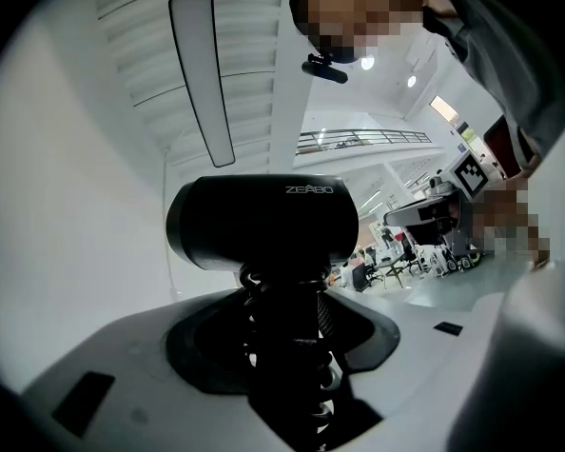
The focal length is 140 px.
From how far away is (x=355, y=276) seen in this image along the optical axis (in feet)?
9.438

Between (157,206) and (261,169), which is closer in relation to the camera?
(157,206)

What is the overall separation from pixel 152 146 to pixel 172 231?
1.195 m

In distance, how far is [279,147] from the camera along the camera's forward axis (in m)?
1.340

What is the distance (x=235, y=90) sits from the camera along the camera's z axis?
0.739 metres

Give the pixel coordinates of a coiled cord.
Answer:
[329, 379]

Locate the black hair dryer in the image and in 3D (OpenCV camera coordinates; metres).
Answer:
(263, 226), at (-0.012, 0.000, 0.096)

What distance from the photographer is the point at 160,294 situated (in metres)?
0.548

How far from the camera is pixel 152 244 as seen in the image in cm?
61.1

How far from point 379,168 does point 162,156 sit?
3510 mm

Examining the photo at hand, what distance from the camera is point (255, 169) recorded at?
1.728 m

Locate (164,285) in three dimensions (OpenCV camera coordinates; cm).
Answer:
(-62.1, 32.6, 60.5)

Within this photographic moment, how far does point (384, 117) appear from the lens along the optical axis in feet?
12.044

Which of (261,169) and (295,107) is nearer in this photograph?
(295,107)

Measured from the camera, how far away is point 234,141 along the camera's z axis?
1188 millimetres

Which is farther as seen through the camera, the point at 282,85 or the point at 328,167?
the point at 328,167

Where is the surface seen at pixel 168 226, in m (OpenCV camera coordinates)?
(-0.092, 0.001, 0.099)

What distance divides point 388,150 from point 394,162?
0.962 feet

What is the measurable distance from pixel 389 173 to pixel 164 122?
137.23 inches
